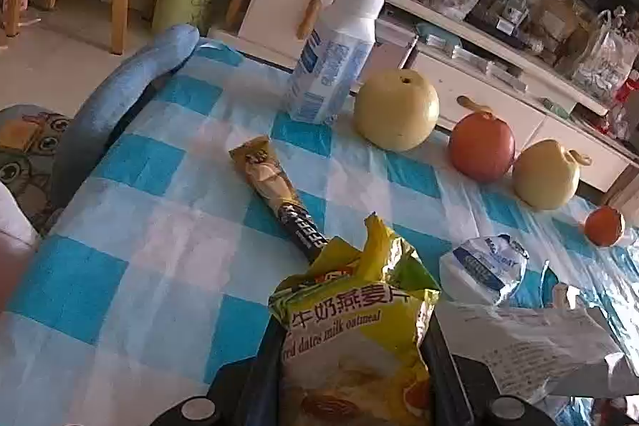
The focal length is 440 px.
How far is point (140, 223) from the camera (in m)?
0.242
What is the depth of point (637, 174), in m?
1.704
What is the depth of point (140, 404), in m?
0.168
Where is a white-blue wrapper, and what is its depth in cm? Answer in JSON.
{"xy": [483, 265], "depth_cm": 31.9}
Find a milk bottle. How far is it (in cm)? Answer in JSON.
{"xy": [336, 54], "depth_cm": 36.3}
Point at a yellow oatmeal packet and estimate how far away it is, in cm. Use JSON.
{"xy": [354, 392], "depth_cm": 9.1}
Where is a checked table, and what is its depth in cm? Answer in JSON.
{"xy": [132, 262], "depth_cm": 22.0}
